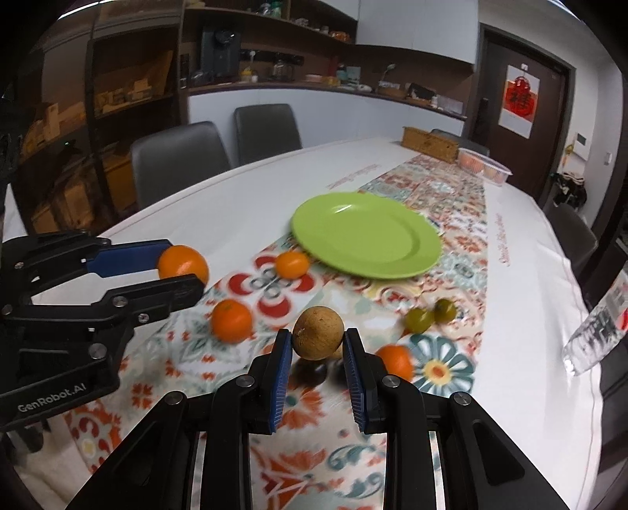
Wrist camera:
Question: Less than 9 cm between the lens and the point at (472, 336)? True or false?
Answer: false

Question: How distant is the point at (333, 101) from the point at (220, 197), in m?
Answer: 1.479 m

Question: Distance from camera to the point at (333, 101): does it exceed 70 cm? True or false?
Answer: true

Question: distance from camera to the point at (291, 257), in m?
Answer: 0.265 m

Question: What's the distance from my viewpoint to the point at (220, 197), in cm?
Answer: 43.2 cm

